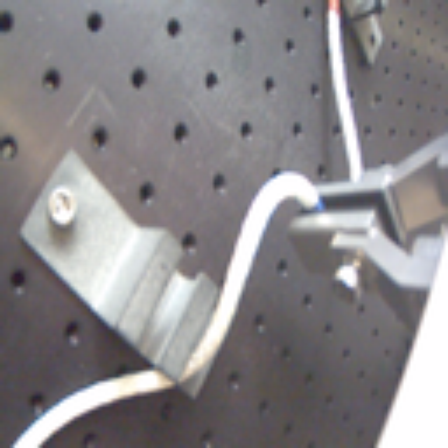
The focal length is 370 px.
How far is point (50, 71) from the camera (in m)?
0.119
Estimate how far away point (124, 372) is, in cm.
13.9
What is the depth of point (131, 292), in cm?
10.9
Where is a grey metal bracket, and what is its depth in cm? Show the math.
Position in the image: (127, 274)
Edges: (42, 194), (201, 336)
Span in pixels = √((201 - 42)² + (336 - 194)²) = 213 px
Physical span ≈ 6.6 cm
Distance from the camera = focal length × physical span / span in pixels = 370 × 6.6 / 213 = 11.5 cm
